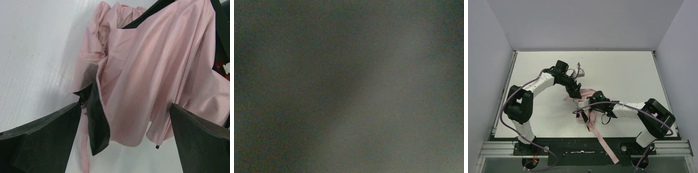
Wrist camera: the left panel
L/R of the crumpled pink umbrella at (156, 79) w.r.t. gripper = Right.
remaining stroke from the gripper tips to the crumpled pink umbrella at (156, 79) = 0.6 centimetres.
